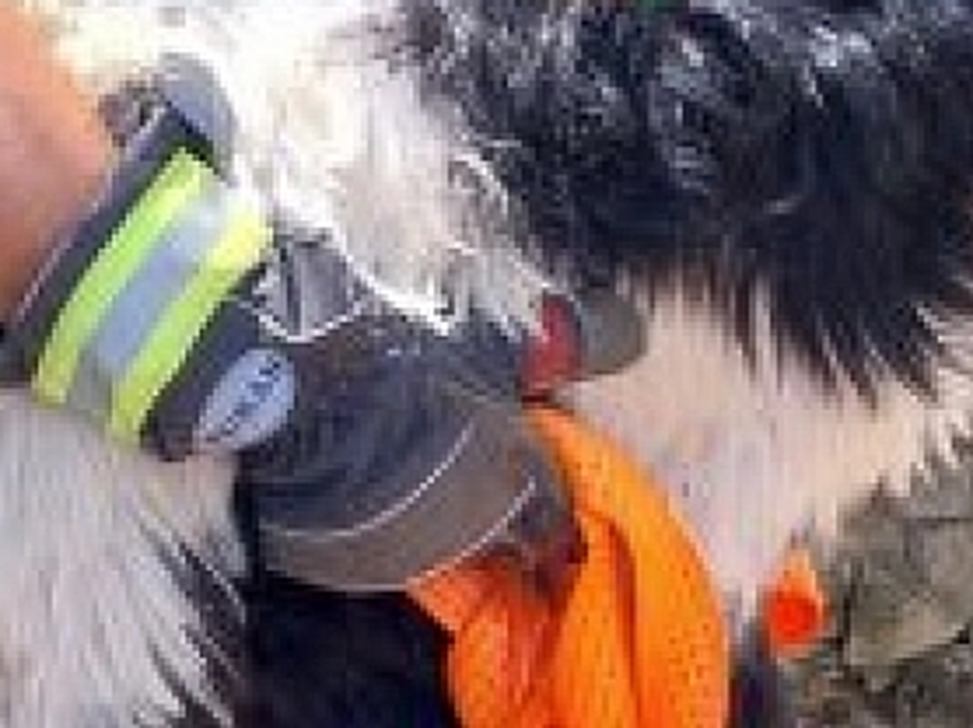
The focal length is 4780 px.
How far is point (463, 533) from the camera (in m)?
1.891
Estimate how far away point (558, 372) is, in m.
1.970
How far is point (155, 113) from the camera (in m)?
1.880
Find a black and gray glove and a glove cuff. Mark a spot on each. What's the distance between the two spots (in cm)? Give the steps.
Black and gray glove: at (292, 372), depth ≈ 185.3 cm
Glove cuff: at (148, 295), depth ≈ 182.2 cm
Offset across the image ≈ 6.3 cm
Depth offset = 185.3 - 182.2 = 3.1 cm
Straight-line distance = sqrt(offset across the image^2 + depth offset^2) = sqrt(6.3^2 + 3.1^2) = 7.0 cm
